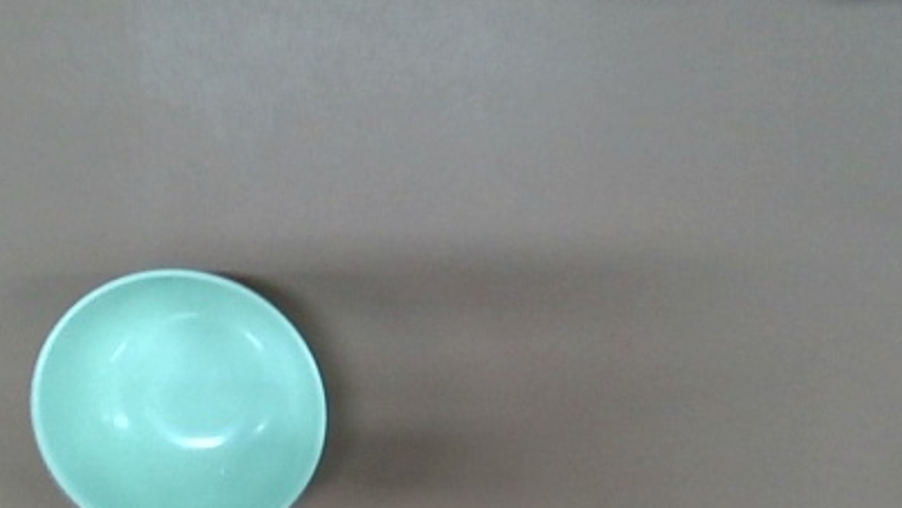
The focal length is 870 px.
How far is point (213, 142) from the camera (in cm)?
41.2
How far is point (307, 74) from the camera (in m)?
0.402
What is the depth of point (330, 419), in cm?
45.3
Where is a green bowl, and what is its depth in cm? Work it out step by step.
Location: (175, 399)
Edges: (32, 409), (325, 409)
Apparent size = 325 - 32 = 293 px
Real size ≈ 13.7 cm
Depth = focal length * real size / apparent size = 870 * 13.7 / 293 = 40.7 cm
